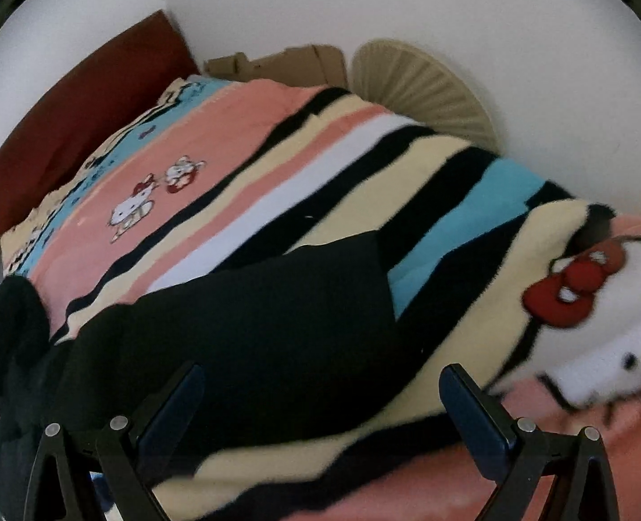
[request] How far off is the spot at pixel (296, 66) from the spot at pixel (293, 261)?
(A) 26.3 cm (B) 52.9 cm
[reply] (B)
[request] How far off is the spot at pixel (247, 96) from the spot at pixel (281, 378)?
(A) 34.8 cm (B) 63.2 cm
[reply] (B)
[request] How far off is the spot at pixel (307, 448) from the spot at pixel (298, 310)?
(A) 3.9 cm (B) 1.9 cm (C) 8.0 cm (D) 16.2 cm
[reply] (C)
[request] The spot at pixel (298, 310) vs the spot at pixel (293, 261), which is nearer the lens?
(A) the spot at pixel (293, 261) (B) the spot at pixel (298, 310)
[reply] (B)
